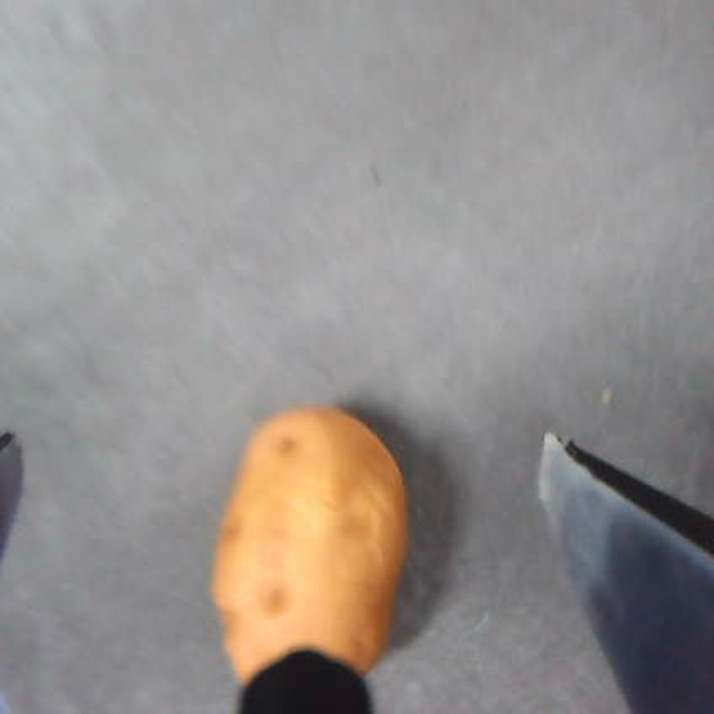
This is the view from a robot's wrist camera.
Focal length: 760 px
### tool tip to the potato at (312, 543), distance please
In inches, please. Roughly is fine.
roughly 4 inches

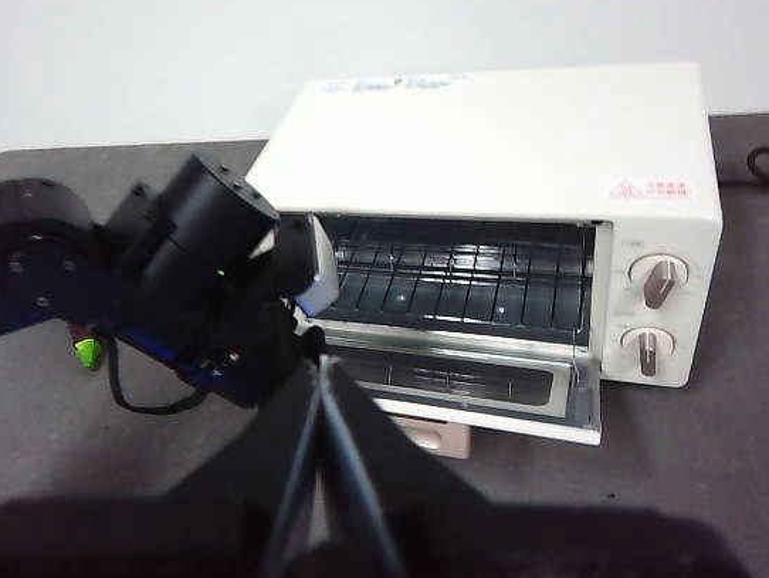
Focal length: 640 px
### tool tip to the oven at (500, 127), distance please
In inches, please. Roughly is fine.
roughly 17 inches

